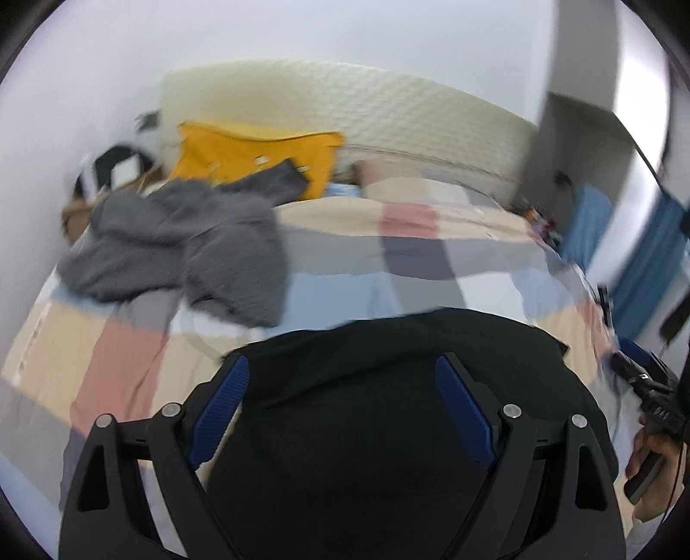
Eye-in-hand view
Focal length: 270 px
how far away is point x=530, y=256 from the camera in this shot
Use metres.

approx. 0.725 m

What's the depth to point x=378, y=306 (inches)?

approx. 19.8 in

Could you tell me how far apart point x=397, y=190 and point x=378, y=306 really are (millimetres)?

approx. 527 mm

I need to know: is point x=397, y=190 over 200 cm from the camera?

no

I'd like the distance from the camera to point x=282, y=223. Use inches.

approx. 25.2 in

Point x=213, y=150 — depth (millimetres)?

approx. 810 mm

